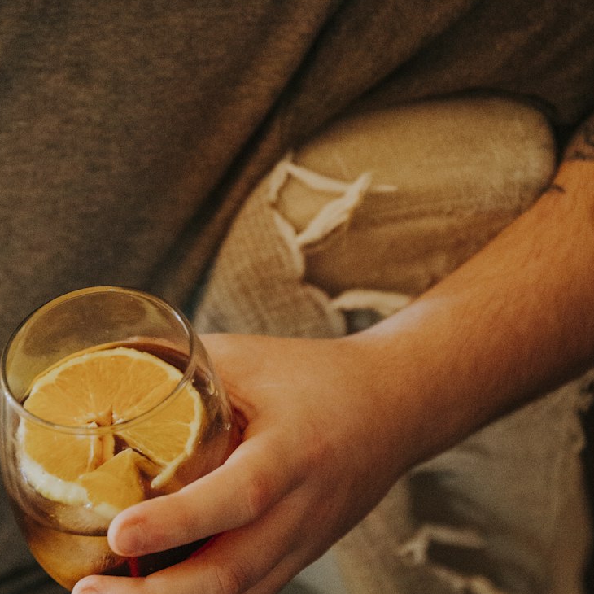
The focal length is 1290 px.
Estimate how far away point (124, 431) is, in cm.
44.7
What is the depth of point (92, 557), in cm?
47.7
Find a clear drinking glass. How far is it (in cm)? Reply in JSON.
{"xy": [104, 424], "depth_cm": 45.8}
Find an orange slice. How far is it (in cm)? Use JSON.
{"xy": [108, 426], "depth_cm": 44.1}
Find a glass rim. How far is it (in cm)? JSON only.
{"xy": [120, 423], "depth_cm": 44.2}
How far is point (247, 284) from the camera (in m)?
0.63
